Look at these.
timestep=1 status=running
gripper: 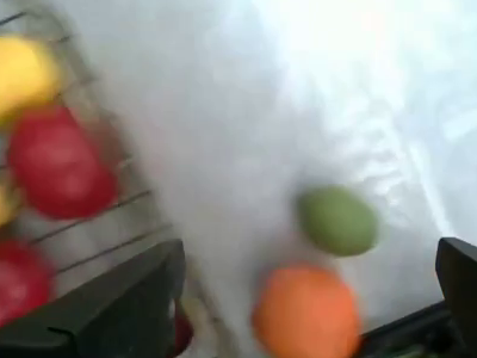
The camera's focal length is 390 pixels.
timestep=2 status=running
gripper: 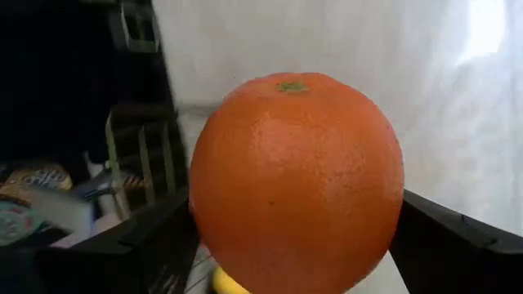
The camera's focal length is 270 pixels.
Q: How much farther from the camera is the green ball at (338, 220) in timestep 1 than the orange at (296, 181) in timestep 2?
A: 183 millimetres.
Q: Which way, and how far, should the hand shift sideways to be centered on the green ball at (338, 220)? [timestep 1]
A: Right: 30 millimetres.
